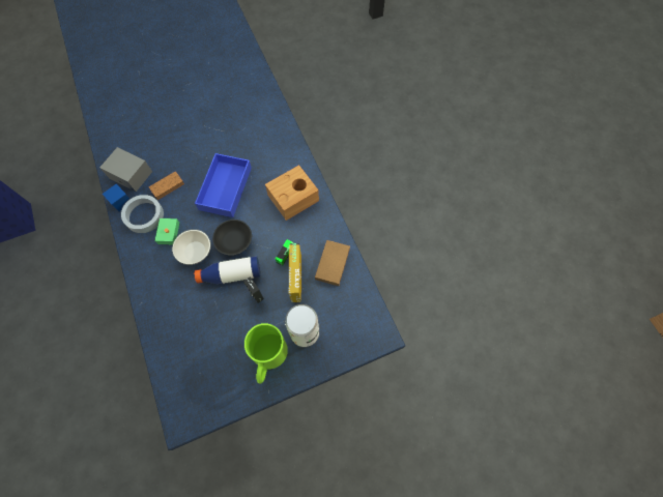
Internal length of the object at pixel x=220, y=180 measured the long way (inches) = 5.8
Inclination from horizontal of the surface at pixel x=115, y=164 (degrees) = 0
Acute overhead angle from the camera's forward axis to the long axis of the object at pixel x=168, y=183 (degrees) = 53
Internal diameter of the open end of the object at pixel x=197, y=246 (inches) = 3.3
